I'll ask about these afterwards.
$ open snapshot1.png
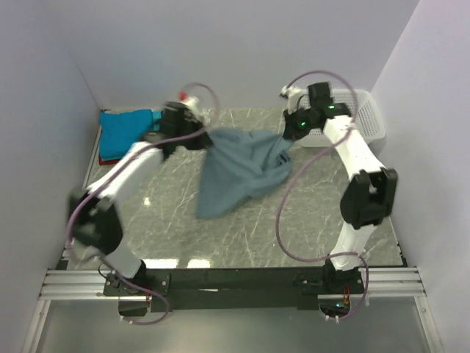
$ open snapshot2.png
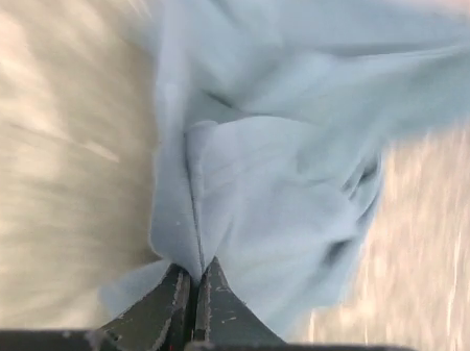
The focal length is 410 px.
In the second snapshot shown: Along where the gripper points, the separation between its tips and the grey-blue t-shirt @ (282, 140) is eight inches.
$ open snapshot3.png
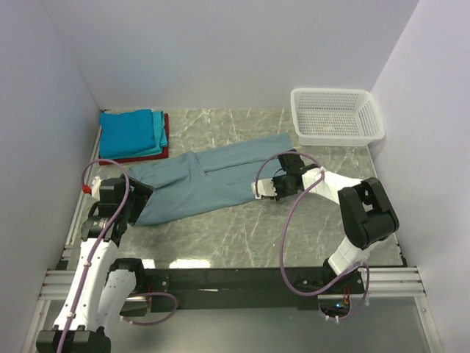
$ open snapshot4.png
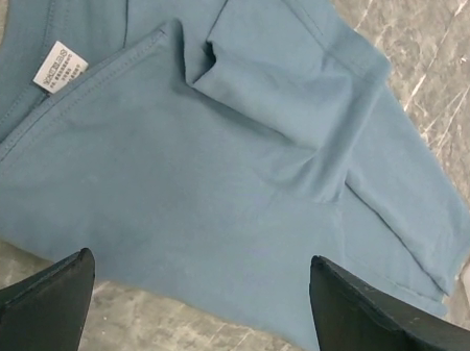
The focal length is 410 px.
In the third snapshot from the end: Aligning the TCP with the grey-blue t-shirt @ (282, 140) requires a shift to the right.
